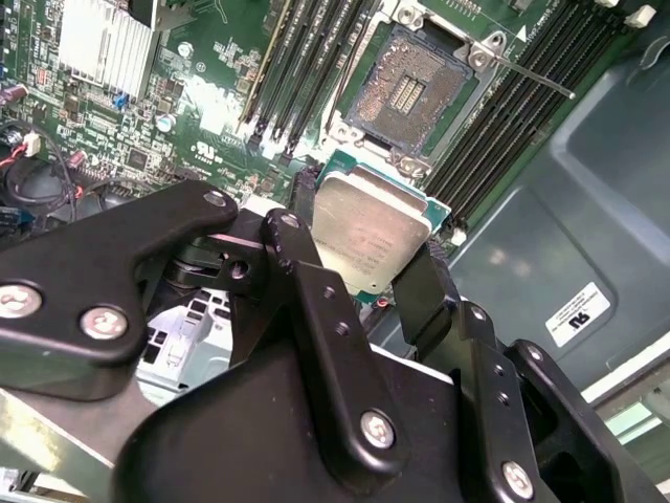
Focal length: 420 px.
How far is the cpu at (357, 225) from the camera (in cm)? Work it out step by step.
True size ≈ 4.2 cm
Edge pixels: (314, 200), (412, 258)
Size in the image = √((412 - 314)² + (258 - 200)²) = 114 px
Distance from the camera = focal length × true size / size in the image = 420 × 4.2 / 114 = 15.5 cm
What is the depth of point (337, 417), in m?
0.062
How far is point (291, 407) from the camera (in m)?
0.068
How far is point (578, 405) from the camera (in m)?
0.102
